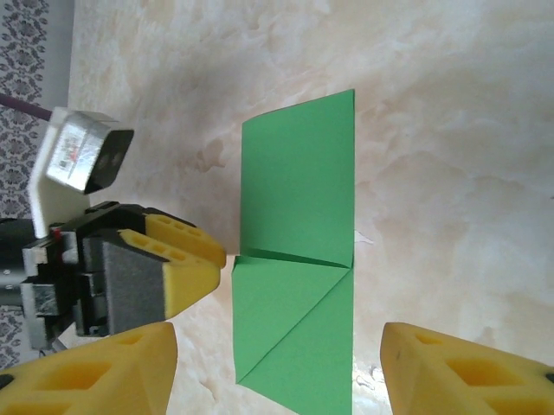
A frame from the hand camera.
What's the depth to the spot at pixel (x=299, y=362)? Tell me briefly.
21.1 cm or so.
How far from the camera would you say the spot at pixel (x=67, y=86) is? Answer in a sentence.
It's about 72.8 cm away.
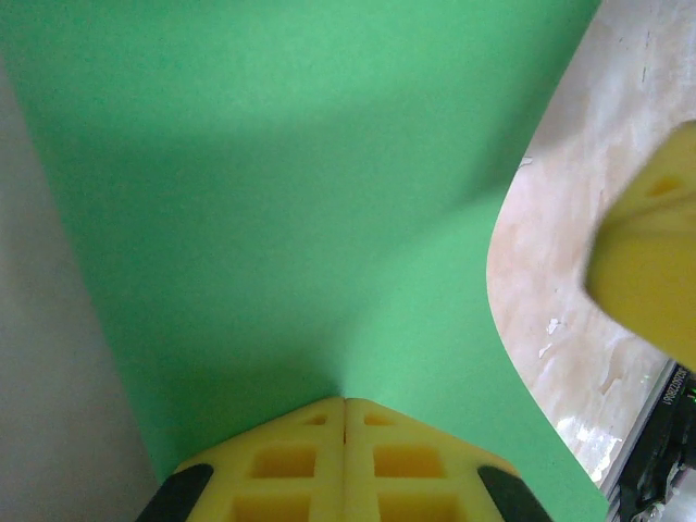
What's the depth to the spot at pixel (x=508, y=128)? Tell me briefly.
12.1 cm or so.
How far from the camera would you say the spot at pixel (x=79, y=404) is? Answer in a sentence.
It's about 6.1 cm away.
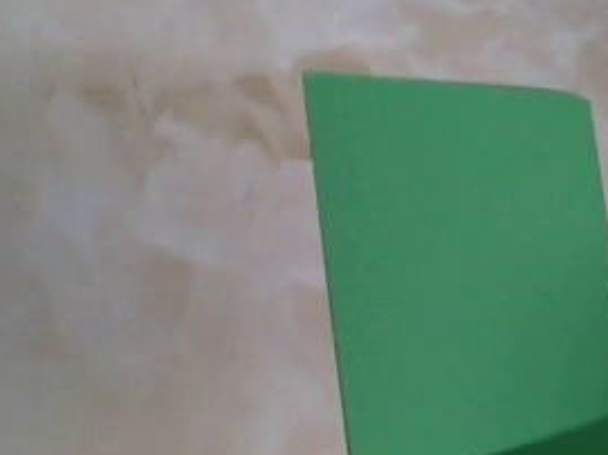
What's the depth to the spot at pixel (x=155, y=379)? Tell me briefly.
17.5 cm or so.
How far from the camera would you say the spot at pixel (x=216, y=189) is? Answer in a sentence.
It's about 19.1 cm away.
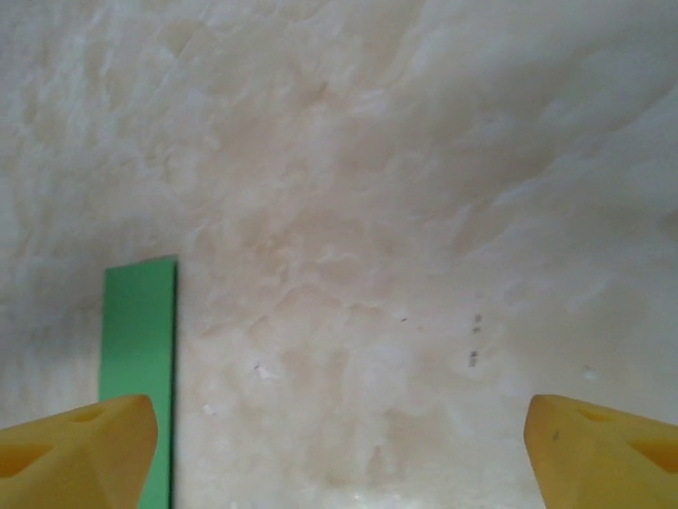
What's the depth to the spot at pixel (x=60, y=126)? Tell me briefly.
39.7 cm or so.
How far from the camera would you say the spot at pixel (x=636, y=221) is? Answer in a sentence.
It's about 14.0 cm away.
